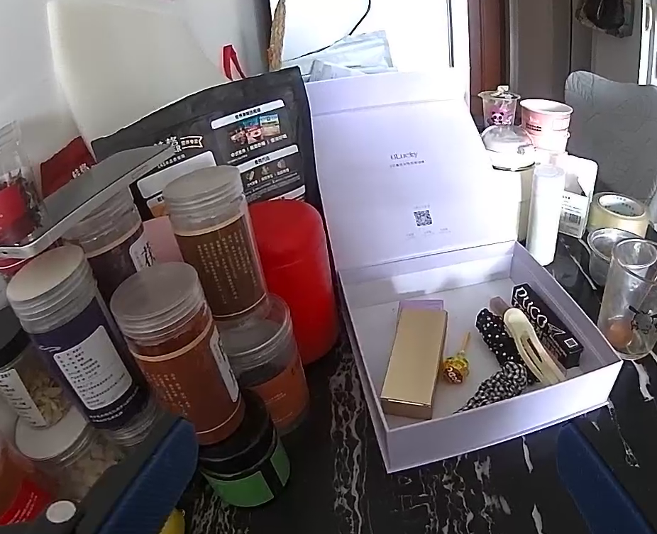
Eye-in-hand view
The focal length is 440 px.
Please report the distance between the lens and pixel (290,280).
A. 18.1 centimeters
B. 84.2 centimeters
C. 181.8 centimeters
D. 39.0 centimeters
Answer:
D
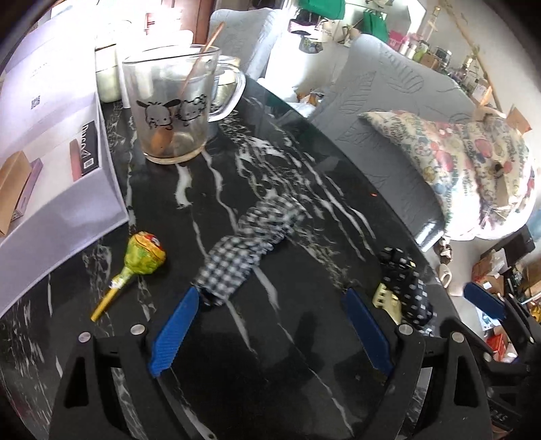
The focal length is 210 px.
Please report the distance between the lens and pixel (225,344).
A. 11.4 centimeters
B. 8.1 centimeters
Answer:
A
